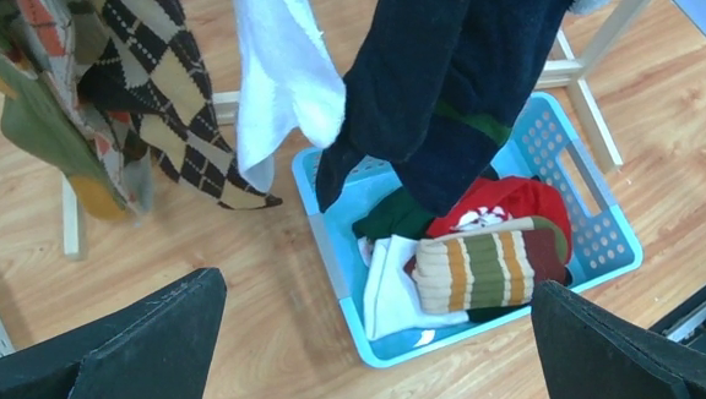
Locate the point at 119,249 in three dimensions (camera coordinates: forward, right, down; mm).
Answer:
(517, -225, 48)

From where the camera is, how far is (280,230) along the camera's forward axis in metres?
0.546

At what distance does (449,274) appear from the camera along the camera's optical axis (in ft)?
1.593

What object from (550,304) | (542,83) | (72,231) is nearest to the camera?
(550,304)

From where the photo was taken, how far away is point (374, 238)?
0.524 m

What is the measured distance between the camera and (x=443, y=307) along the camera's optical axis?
494 mm

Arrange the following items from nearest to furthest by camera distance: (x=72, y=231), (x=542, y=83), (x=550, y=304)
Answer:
1. (x=550, y=304)
2. (x=72, y=231)
3. (x=542, y=83)

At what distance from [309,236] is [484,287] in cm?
18.3

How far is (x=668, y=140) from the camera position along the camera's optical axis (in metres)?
0.668

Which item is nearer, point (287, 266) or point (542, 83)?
point (287, 266)

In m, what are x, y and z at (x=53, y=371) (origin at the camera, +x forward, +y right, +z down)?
(0.076, -0.043, 0.025)

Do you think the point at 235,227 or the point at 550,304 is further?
the point at 235,227

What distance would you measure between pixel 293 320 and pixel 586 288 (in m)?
0.276

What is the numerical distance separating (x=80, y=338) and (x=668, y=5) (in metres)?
0.915

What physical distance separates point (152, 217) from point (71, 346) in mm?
470

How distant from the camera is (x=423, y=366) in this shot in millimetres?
508

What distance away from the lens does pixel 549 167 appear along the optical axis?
0.584m

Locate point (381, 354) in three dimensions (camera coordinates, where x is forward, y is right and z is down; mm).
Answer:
(498, 28, 148)

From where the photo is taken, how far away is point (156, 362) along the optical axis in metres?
0.106

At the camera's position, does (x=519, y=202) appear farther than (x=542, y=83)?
No

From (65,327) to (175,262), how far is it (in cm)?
10.9

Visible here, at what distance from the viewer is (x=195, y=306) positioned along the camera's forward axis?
0.127 metres
